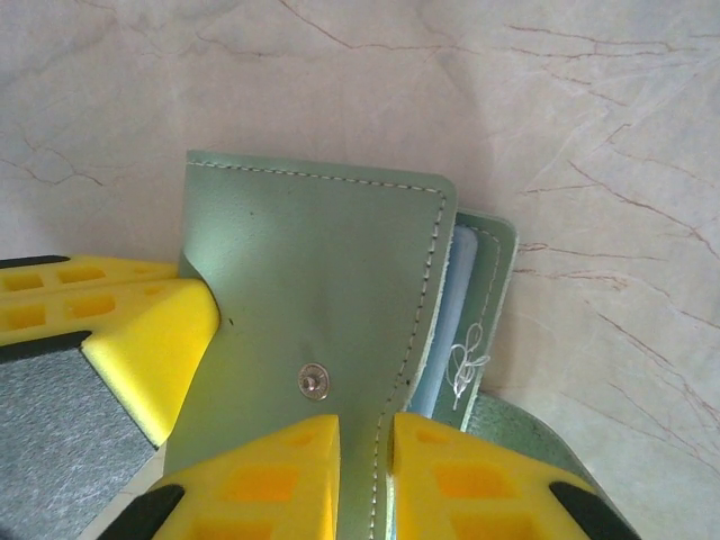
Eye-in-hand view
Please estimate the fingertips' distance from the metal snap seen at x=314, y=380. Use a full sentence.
The separation between the fingertips and the metal snap seen at x=314, y=380 measures 1.9 centimeters.

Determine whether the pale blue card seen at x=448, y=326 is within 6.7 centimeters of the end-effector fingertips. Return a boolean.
true

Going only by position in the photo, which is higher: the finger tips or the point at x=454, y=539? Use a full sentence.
In the photo, the finger tips appear higher than the point at x=454, y=539.

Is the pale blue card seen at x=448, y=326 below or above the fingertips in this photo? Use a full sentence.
The pale blue card seen at x=448, y=326 appears above the fingertips in the photo.

